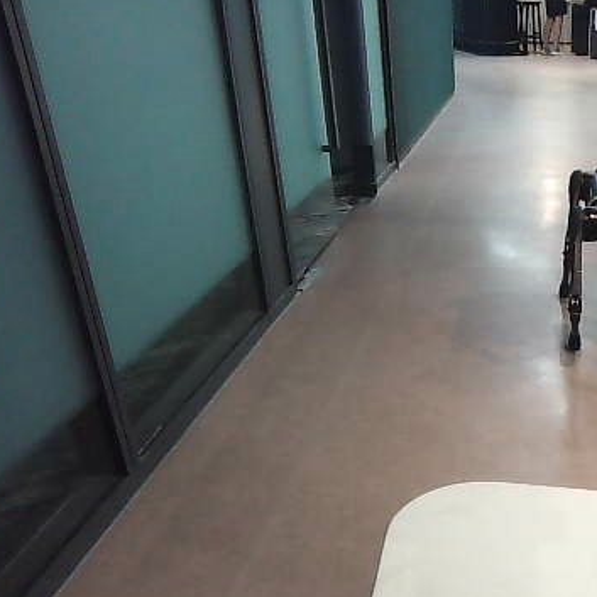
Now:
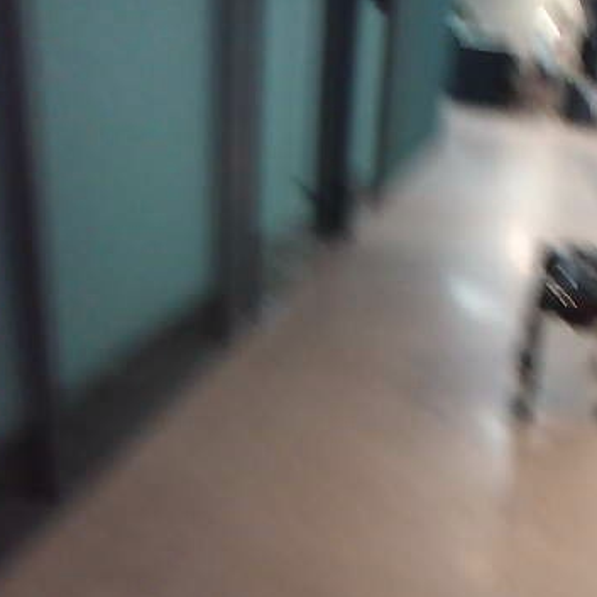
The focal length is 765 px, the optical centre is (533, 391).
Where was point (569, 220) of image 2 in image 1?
[595, 151]
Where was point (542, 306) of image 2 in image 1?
[575, 232]
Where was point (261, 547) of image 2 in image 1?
[329, 497]
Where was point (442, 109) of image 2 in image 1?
[450, 55]
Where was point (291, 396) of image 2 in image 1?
[339, 354]
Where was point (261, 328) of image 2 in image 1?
[301, 294]
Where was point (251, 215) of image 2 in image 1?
[274, 179]
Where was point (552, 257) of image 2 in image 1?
[582, 180]
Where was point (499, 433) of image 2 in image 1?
[551, 367]
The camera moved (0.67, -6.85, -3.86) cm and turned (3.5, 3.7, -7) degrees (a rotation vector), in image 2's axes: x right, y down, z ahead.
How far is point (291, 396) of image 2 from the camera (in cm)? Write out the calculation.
Same point in image 1: (339, 354)
Lens distortion: small
Corrected for the turn = (339, 354) rotated by (-3.5, -3.7, 7) degrees = (289, 374)
Disparity in y = 374 - 396 = -22 px
Pixels from centre = 374 - 391 = -17 px
Depth = (focal length * move down - pixels from centre * move ahead) / disparity = (765 * (-6.85) - (-17) * (-3.86)) / (-22) = (-5240.25 - 65.62) / (-22) = -5305.87 / (-22) = 241.2 cm
